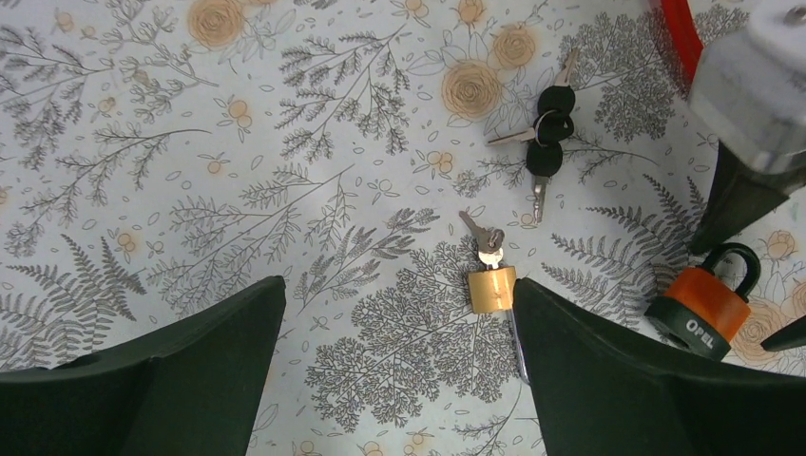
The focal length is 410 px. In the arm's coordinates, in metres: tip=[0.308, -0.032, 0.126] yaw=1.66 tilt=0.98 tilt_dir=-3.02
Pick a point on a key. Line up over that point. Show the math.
Key: pixel (558, 97)
Spot straight below the gripper: (409, 279)
Gap right in the image ≈ 0.095 m
Gap up in the image ≈ 0.115 m
Image right, in the arm's axes = (cos(yaw), sin(yaw)) = (cos(1.66), sin(1.66)) = (-0.089, 0.996)
Image up, in the arm's axes = (-sin(yaw), cos(yaw)) = (-0.996, -0.089)
Move = gap right × image right + gap up × image up = 0.095 × (-0.089, 0.996) + 0.115 × (-0.996, -0.089) = (-0.123, 0.084) m
Target = tip + move = (0.308, -0.032) + (-0.123, 0.084) = (0.185, 0.052) m
Distance to move = √((-0.123)² + 0.084²) = 0.149 m
Lined up before the move (within 0.02 m)? 0.149 ≥ 0.02, so no
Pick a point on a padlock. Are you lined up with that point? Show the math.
Padlock: pixel (698, 313)
Spot straight below the gripper: (409, 279)
Gap right in the image ≈ 0.169 m
Gap up in the image ≈ -0.019 m
Image right, in the arm's axes = (cos(yaw), sin(yaw)) = (cos(1.66), sin(1.66)) = (-0.089, 0.996)
Image up, in the arm's axes = (-sin(yaw), cos(yaw)) = (-0.996, -0.089)
Move = gap right × image right + gap up × image up = 0.169 × (-0.089, 0.996) + (-0.019) × (-0.996, -0.089) = (0.004, 0.170) m
Target = tip + move = (0.308, -0.032) + (0.004, 0.170) = (0.312, 0.138) m
Distance to move = √(0.004² + 0.170²) = 0.170 m
Lined up (within 0.02 m)? 0.170 ≥ 0.02, so no
